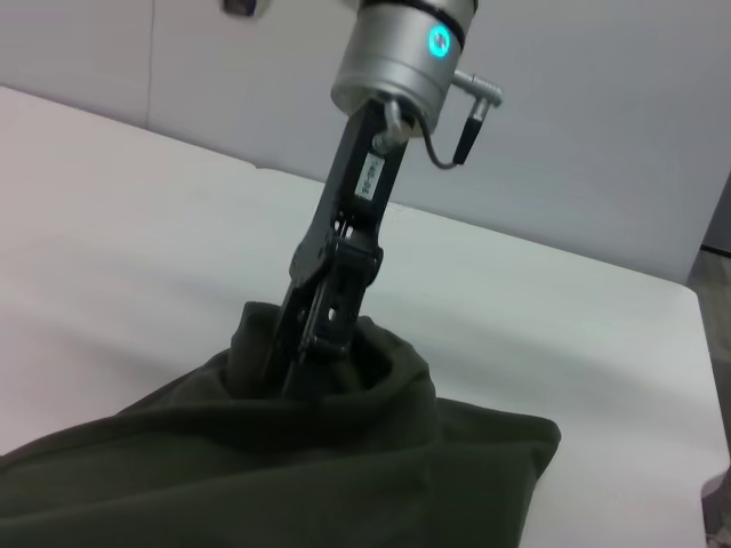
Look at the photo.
Of the pair pixel (497, 127) and pixel (475, 449), the one farther out is pixel (497, 127).
Between pixel (79, 38) and pixel (23, 293), the one closer to the camera is pixel (23, 293).
The distance between the lens and pixel (291, 27) is 89.8 cm.
Pixel (63, 240) is at a depth of 63.2 cm.
Pixel (595, 122) sits 81.1 cm from the camera.
